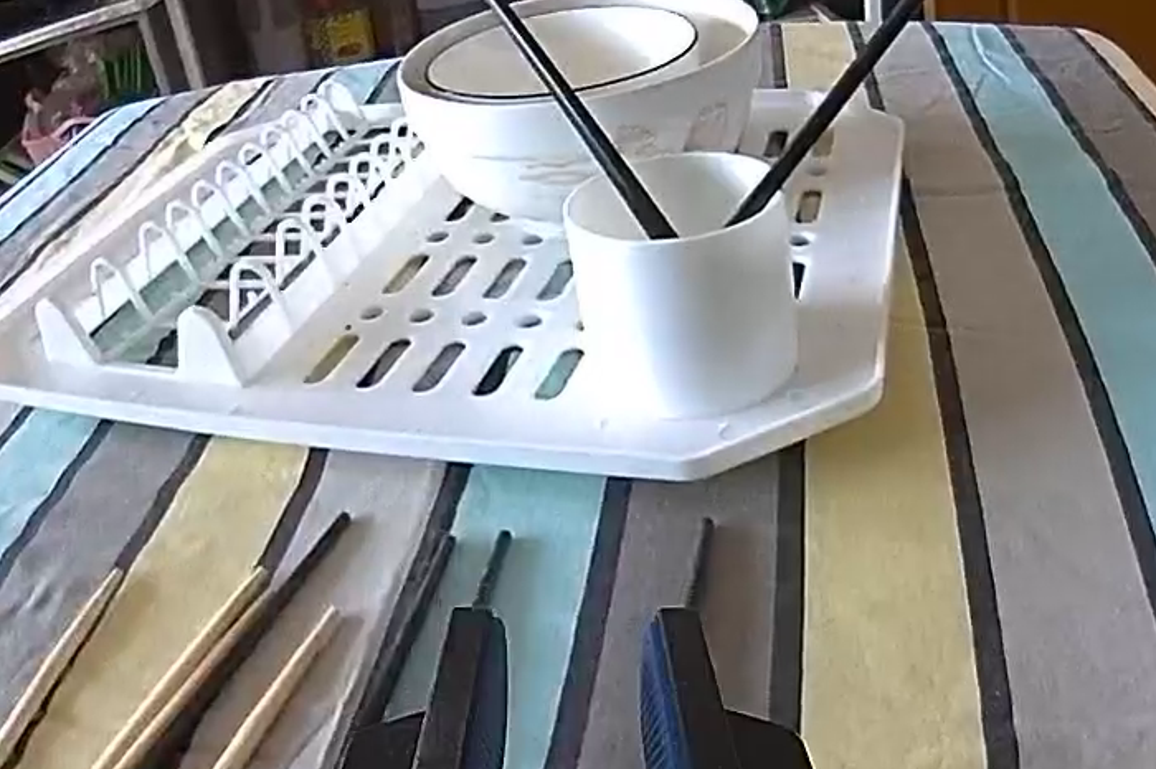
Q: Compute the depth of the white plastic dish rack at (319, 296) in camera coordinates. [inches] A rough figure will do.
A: Roughly 16 in from the viewpoint.
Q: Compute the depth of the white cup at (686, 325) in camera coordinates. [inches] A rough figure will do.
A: Roughly 11 in from the viewpoint.
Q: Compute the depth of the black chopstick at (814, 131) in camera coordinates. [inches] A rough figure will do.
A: Roughly 11 in from the viewpoint.
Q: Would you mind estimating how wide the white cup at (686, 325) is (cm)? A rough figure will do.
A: Close to 6 cm.
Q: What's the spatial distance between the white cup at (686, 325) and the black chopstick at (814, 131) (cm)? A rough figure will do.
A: About 7 cm, straight-line.
